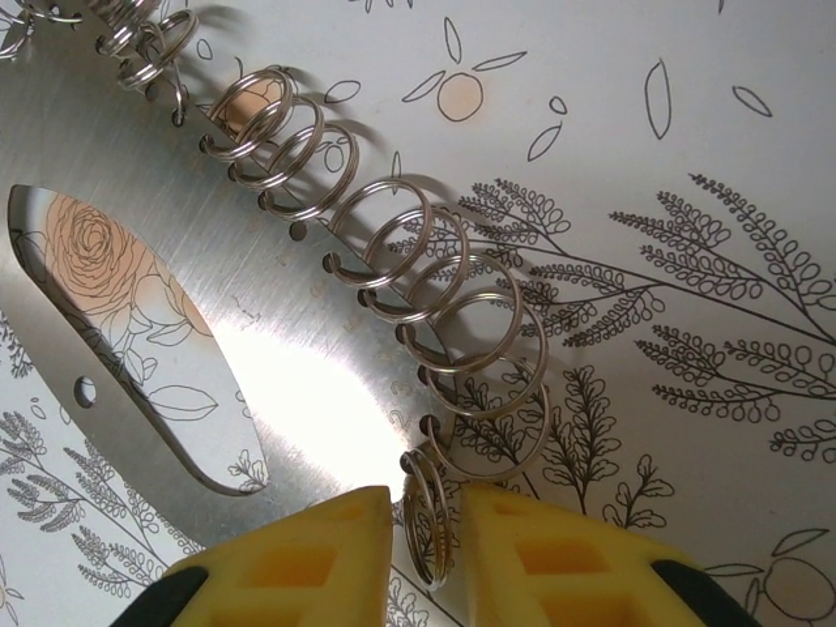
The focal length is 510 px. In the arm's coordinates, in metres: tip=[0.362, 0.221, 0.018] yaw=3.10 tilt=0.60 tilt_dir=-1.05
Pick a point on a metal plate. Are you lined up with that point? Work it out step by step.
Metal plate: pixel (323, 372)
Going straight down, the gripper lands at: (434, 501)
Error right in the image ≈ -0.024 m
Error up in the image ≈ 0.024 m
Image right, in the arm's axes = (cos(yaw), sin(yaw)) = (cos(3.10), sin(3.10)) = (-0.999, 0.042)
Image up, in the arm's axes = (-sin(yaw), cos(yaw)) = (-0.042, -0.999)
Move = error right · image right + error up · image up = -0.024 · (-0.999, 0.042) + 0.024 · (-0.042, -0.999) = (0.023, -0.025) m
Goal = tip + move = (0.362, 0.221) + (0.023, -0.025) = (0.385, 0.196) m
Length of the move = √(0.023² + (-0.025)²) = 0.034 m
Lined up (within 0.02 m)? 0.034 ≥ 0.02, so no
